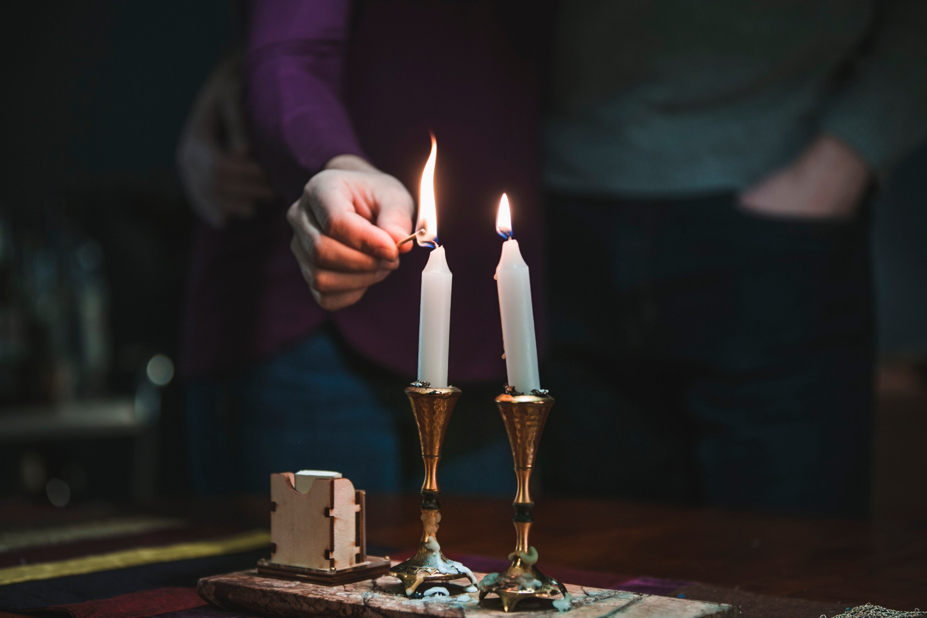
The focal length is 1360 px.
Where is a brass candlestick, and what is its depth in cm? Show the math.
Pixel: (524, 457)
Endpoints: (522, 601), (524, 395)
Apparent span = √((524 − 522)² + (601 − 395)²) = 206 px
Physical span ≈ 13.5 cm
Distance from the camera = focal length × physical span / apparent span = 1360 × 13.5 / 206 = 89.1 cm
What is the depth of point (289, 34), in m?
1.29
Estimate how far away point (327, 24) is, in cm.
131.0
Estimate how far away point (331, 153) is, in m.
1.19
